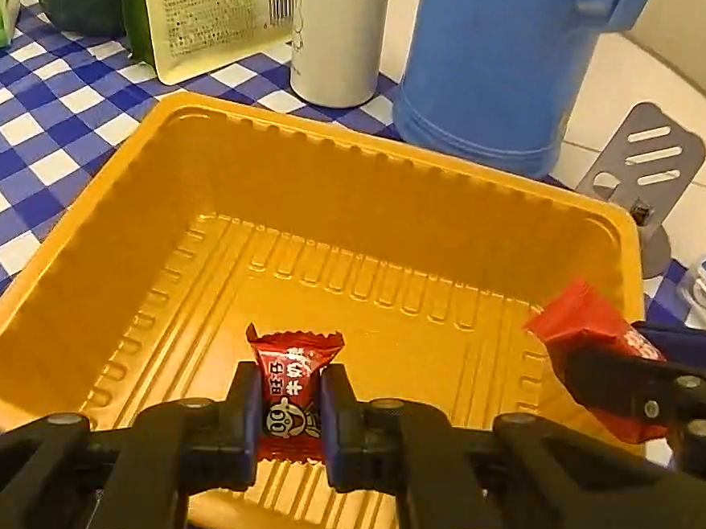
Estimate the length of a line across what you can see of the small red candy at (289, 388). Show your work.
Real size ≈ 3.4 cm
Endpoints: (283, 461), (295, 331)
Size in pixels = √((295 − 283)² + (461 − 331)²) = 131 px
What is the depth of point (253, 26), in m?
0.495
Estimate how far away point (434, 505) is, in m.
0.069
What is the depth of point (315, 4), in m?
0.396
